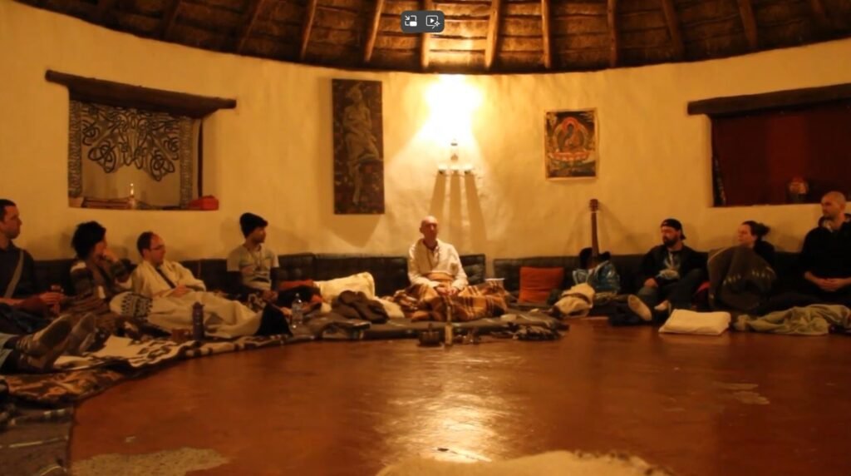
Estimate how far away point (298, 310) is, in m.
5.609
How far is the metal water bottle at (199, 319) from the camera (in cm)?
502.0
